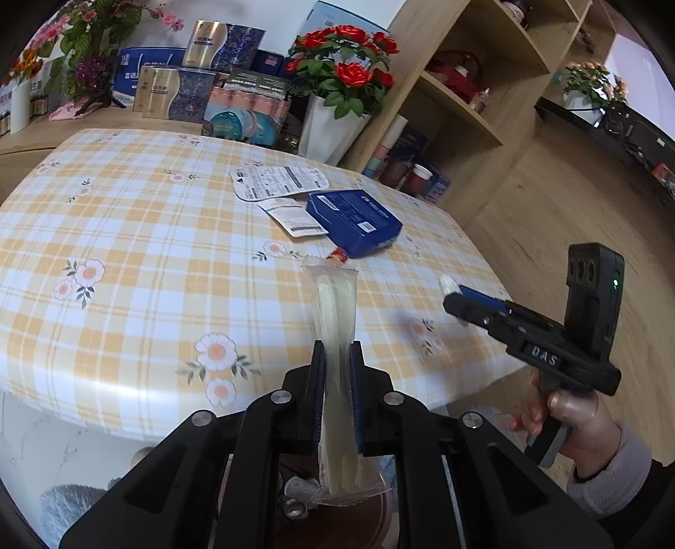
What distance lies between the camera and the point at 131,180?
0.960 feet

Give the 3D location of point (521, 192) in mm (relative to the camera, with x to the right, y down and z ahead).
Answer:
(662, -315, 715)

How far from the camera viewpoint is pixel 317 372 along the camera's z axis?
92mm

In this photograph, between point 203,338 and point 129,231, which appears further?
point 129,231

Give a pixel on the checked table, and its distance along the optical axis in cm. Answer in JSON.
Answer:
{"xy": [127, 254], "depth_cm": 22.3}

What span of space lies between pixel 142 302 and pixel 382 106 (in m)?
0.69

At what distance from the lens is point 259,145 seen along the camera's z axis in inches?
21.95

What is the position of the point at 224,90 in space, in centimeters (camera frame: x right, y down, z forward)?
(-25.4, -43.5, 43.4)

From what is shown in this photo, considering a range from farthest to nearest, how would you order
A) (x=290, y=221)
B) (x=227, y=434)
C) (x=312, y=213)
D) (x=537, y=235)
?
1. (x=537, y=235)
2. (x=312, y=213)
3. (x=290, y=221)
4. (x=227, y=434)

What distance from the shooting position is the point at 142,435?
0.14 meters

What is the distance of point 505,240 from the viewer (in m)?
0.78

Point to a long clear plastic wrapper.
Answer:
(336, 313)

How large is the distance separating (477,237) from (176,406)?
1.03 meters

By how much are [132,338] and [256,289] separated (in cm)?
14.7

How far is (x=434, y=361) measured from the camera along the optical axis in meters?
0.33

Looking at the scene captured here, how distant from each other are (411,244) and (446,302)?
0.35m

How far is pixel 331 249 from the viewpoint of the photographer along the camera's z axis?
1.282 ft

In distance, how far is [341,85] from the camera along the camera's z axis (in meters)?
0.47

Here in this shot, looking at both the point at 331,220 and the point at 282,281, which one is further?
the point at 331,220
